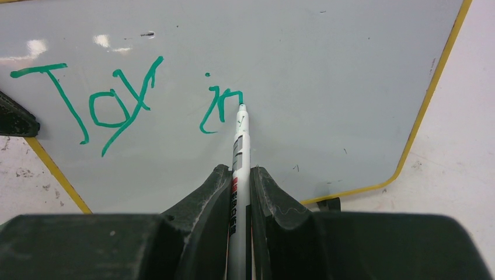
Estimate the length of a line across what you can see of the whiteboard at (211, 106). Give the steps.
Real size: about 28.3 cm
Edge pixels: (24, 106), (420, 106)
Size in pixels = 420 - 24 = 396 px
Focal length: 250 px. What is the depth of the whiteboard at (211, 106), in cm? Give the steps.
Depth = focal length * real size / size in pixels = 250 * 28.3 / 396 = 17.9 cm
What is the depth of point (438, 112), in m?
0.331
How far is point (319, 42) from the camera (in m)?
0.158
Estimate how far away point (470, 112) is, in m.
0.332
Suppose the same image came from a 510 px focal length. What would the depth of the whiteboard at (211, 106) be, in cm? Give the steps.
Depth = focal length * real size / size in pixels = 510 * 28.3 / 396 = 36.4 cm
